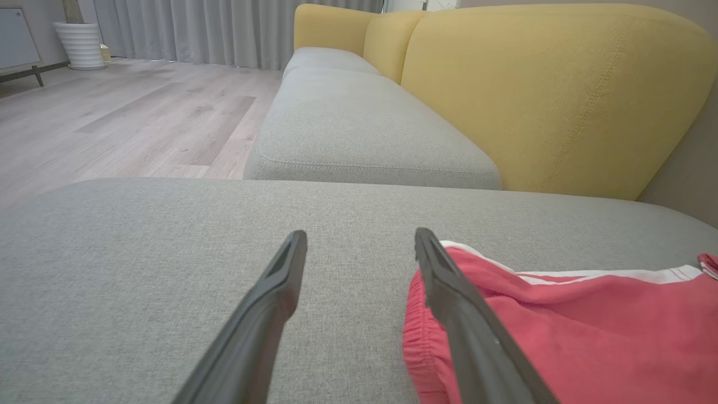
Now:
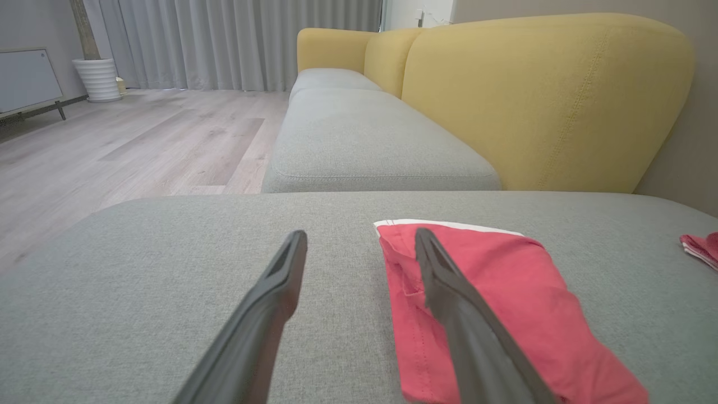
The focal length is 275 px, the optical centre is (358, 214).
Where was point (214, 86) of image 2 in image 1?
[205, 60]
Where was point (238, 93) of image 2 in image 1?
[230, 69]
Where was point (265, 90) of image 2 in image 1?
[258, 67]
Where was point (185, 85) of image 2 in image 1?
[174, 57]
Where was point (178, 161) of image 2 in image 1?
[160, 137]
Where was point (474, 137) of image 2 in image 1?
[476, 130]
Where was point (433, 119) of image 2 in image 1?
[433, 108]
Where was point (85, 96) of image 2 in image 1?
[66, 63]
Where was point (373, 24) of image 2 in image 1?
[375, 4]
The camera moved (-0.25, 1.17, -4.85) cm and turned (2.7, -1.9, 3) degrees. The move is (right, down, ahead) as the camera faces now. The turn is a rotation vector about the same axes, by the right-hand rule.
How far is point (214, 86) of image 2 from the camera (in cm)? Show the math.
In image 1: (205, 60)
Lens distortion: small
Without the rotation = (205, 60) rotated by (-2.7, 1.9, -3) degrees = (213, 87)
Disparity in x = 213 - 214 = -1 px, too small to triangulate
Depth by eye ≈ 329.4 cm
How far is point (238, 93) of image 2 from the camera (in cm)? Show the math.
In image 1: (230, 69)
Lens distortion: small
Without the rotation = (230, 69) rotated by (-2.7, 1.9, -3) degrees = (237, 93)
Disparity in x = 237 - 238 = -1 px, too small to triangulate
Depth by eye ≈ 314.5 cm
